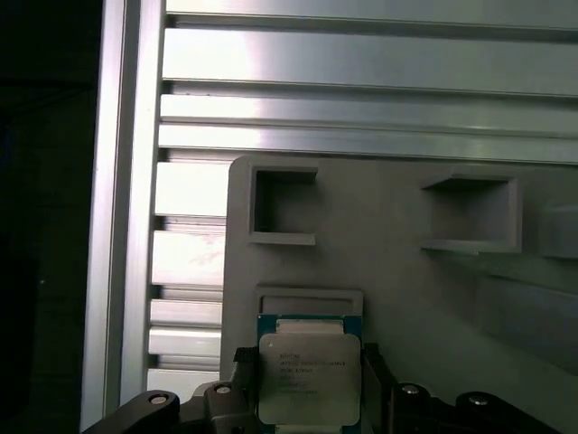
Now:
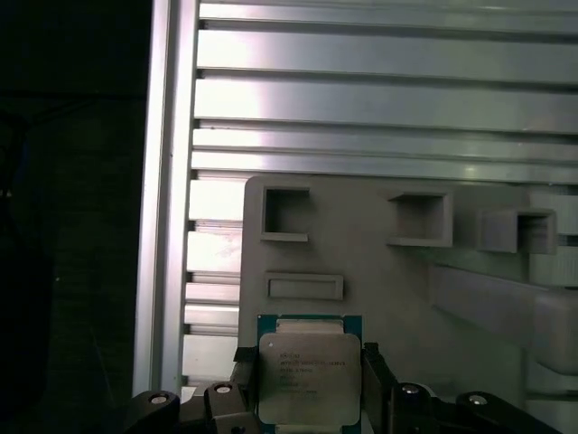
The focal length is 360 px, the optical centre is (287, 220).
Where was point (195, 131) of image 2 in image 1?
[164, 97]
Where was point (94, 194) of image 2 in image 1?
[81, 190]
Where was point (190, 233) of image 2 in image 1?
[156, 233]
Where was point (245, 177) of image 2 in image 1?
[230, 159]
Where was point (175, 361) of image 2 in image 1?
hidden
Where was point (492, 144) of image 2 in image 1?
[559, 115]
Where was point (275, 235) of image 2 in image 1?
[269, 236]
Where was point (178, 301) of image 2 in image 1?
[140, 323]
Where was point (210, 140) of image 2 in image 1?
[184, 109]
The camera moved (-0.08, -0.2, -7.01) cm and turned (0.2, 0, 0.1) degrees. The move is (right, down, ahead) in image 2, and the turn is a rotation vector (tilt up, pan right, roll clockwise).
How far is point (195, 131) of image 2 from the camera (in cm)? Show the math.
Same point in image 1: (164, 97)
Lens distortion: small
Without the rotation = (164, 97) rotated by (-0.2, 0, -0.1) degrees = (164, 99)
Parallax in y = 99 - 131 = -32 px
Pixels from centre = 99 - 220 = -121 px
Depth = (focal length * move down - pixels from centre * move ahead) / parallax = (360 * (-0.2) - (-121) * (-7.01)) / (-32) = (-72 - 848.21) / (-32) = -920.21 / (-32) = 28.8 cm
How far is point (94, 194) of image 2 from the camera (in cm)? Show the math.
Same point in image 1: (81, 190)
Lens distortion: small
Without the rotation = (81, 190) rotated by (-0.2, 0, -0.1) degrees = (81, 192)
Parallax in x = 81 - 94 = -13 px
Pixels from centre = 81 - 287 = -206 px
Depth = (focal length * move right - pixels from centre * move ahead) / parallax = (360 * (-0.08) - (-206) * (-7.01)) / (-13) = (-28.8 - 1444.06) / (-13) = -1472.86 / (-13) = 113.3 cm
